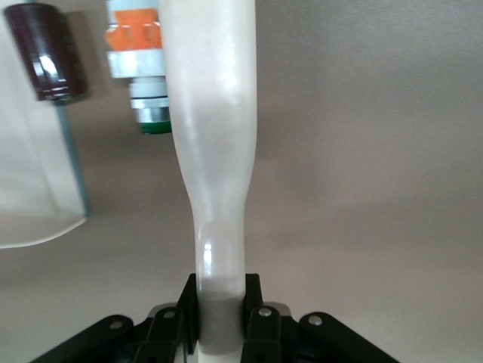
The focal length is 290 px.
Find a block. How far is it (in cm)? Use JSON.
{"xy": [46, 52], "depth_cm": 16.3}
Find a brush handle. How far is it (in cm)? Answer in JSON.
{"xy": [214, 151], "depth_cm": 12.0}
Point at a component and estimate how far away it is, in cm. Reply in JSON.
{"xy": [136, 54], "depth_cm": 14.1}
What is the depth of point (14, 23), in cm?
15.6
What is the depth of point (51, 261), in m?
0.249
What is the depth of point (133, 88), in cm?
15.2
